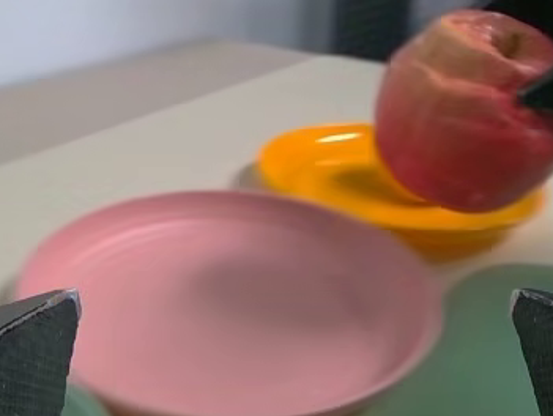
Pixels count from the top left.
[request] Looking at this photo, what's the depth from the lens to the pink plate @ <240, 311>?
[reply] Around 11.6 in
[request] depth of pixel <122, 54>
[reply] Around 32.1 in
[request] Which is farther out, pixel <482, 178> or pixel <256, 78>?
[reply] Pixel <256, 78>
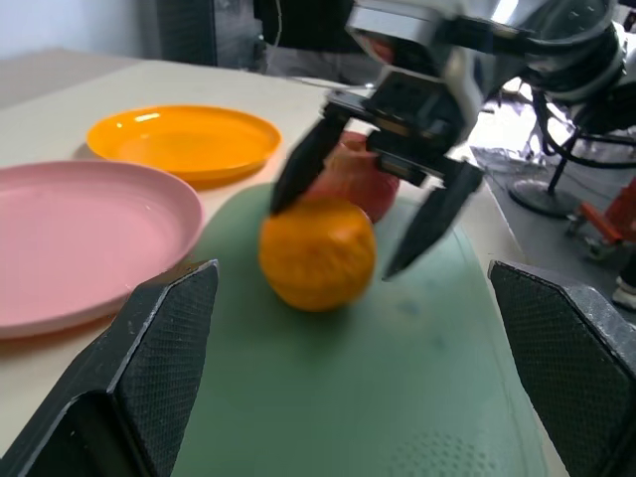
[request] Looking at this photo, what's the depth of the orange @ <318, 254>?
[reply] Around 7.9 in
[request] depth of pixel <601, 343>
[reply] Around 2.5 in
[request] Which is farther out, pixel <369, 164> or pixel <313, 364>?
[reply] Pixel <369, 164>
